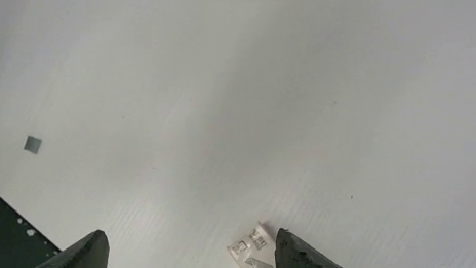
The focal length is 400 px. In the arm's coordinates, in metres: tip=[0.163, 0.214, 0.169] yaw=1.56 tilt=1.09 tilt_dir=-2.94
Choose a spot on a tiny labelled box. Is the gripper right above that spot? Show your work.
Tiny labelled box: at (252, 253)
Going straight down, the gripper lands at: (275, 247)
Error right in the picture ~ -0.013 m
Error up in the picture ~ -0.004 m
Picture right, in the arm's axes = (cos(yaw), sin(yaw)) = (cos(1.56), sin(1.56)) = (0.011, 1.000)
Picture up, in the arm's axes = (-sin(yaw), cos(yaw)) = (-1.000, 0.011)
Move = error right * picture right + error up * picture up = -0.013 * (0.011, 1.000) + (-0.004) * (-1.000, 0.011) = (0.004, -0.013) m
New position = tip + move = (0.163, 0.214) + (0.004, -0.013) = (0.167, 0.201) m
Distance to move = sqrt(0.004**2 + (-0.013)**2) = 0.014 m
Lined up (within 0.02 m)? 0.014 < 0.02, so yes
